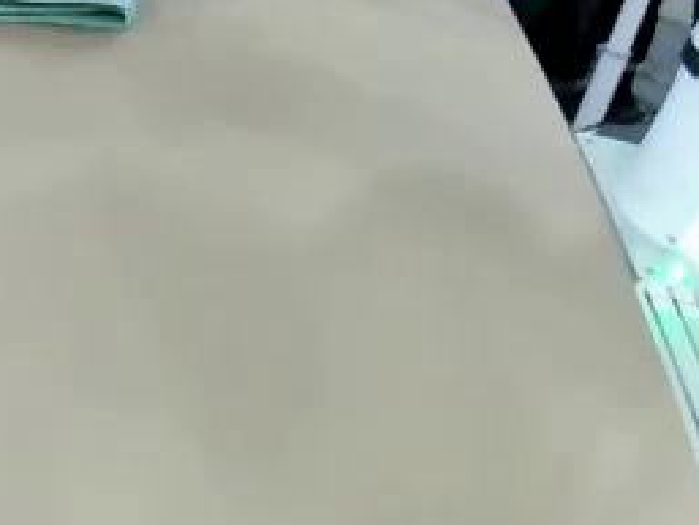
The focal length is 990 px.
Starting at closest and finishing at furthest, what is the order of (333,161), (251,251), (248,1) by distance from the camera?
(251,251) < (333,161) < (248,1)

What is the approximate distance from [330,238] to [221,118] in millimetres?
135

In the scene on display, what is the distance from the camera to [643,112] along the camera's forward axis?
274.1cm

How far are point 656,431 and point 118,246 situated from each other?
12.47 inches

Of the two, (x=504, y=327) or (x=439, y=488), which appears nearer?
(x=439, y=488)

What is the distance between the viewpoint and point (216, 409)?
0.463 meters

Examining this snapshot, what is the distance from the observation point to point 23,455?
41.4 cm

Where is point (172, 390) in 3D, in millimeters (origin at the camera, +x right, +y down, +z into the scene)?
(-84, 61, 466)

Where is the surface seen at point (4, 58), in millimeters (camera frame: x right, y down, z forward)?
(-241, -153, 673)

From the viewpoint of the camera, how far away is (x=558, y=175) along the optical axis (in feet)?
2.344

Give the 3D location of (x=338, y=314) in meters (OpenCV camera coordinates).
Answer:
(-0.006, 0.028, 0.538)

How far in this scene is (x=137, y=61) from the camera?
2.302 ft

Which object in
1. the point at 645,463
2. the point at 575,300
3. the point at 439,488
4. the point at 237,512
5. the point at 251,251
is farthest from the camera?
the point at 575,300

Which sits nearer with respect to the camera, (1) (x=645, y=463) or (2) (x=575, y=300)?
(1) (x=645, y=463)

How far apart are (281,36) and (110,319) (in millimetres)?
364

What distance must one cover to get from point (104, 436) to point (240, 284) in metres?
0.134

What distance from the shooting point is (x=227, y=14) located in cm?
78.9

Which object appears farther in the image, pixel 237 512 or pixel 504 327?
pixel 504 327

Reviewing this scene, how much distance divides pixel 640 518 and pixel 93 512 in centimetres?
27.1

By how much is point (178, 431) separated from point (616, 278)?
1.058 ft

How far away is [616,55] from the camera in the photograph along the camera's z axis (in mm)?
2125

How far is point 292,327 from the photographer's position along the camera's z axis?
1.706 ft

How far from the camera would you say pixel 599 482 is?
490mm
